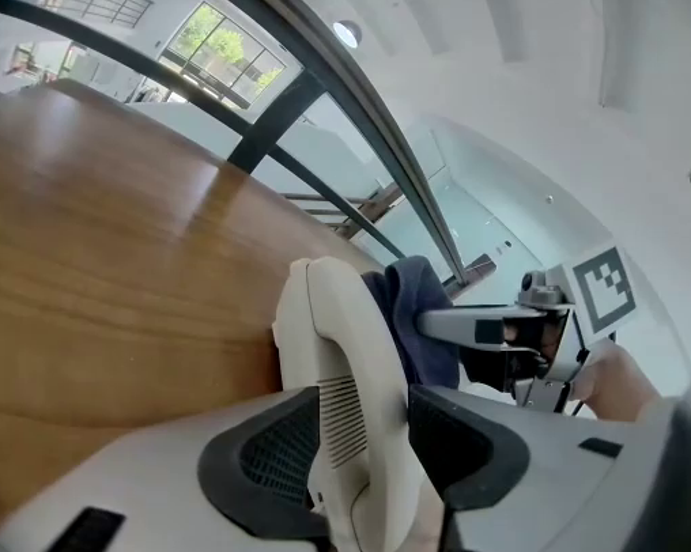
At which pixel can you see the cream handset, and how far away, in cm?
[343,392], 11.7 cm

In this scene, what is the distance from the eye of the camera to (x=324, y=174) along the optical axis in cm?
225.0

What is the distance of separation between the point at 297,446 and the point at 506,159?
2969mm

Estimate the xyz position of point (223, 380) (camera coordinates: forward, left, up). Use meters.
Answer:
(0.123, 0.086, -0.070)

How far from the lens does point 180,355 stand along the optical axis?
0.111 metres

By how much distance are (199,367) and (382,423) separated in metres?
0.121

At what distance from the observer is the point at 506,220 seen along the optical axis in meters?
3.387

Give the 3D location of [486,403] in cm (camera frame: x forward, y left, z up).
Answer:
(7.1, -6.3, -5.7)

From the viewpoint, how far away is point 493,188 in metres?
3.286

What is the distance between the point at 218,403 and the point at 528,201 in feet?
14.082

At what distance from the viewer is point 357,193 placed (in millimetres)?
2648

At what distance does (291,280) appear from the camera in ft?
0.495

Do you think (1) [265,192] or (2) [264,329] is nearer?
(2) [264,329]

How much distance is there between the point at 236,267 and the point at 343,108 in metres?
0.408

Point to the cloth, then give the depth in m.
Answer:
(408,314), 0.171 m

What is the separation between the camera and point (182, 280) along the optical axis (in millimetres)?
144

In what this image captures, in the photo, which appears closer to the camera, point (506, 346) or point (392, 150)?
point (506, 346)

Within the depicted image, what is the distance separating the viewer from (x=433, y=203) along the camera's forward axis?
686 mm
